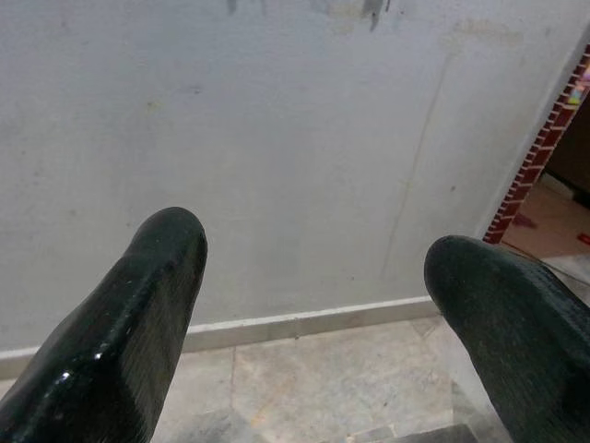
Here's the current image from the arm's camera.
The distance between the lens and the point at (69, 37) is 55.6cm.
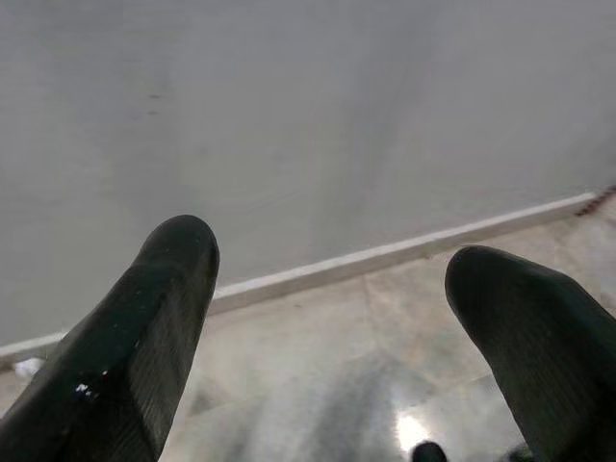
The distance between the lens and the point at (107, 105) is 36.2cm.
